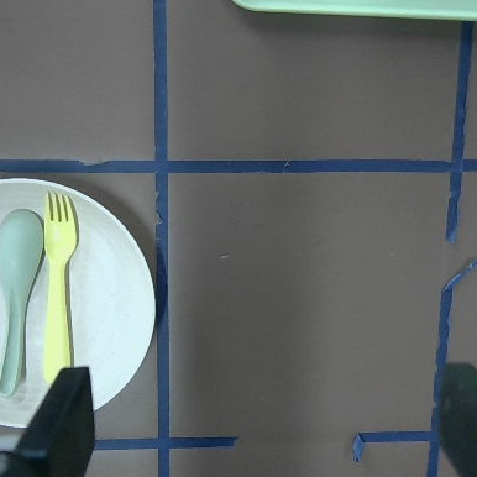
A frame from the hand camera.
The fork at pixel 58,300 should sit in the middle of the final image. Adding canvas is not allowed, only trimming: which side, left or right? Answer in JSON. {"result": "right"}
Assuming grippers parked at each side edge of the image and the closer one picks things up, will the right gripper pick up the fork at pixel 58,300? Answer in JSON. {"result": "no"}
